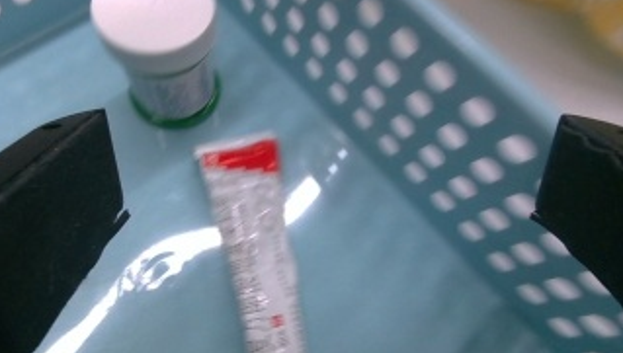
Of the jar at (x=159, y=34) and the spot at pixel (x=565, y=86), the one farther from the camera is the spot at pixel (x=565, y=86).
In this image, the tube at (x=256, y=262) is behind the spot at pixel (x=403, y=45) by roughly 1.0 inches.
Depth-wise, of the spot at pixel (x=495, y=98) and the spot at pixel (x=411, y=217), the nearer is the spot at pixel (x=495, y=98).
The distance from the camera to the spot at pixel (x=53, y=59) is 7.3 inches.
Looking through the camera, the spot at pixel (x=364, y=184) is about 7.2 inches away.
Measured from the camera, the spot at pixel (x=176, y=192) is 6.8 inches away.
